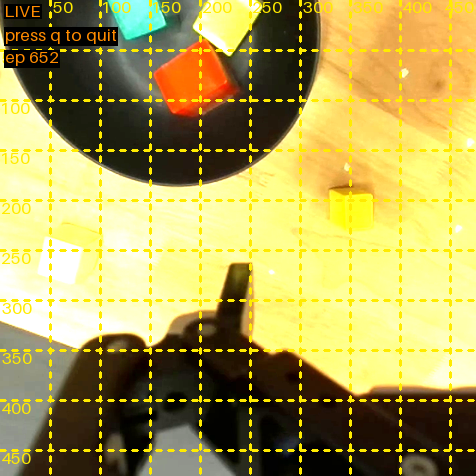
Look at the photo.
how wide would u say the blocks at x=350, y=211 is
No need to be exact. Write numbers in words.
Three centimetres.

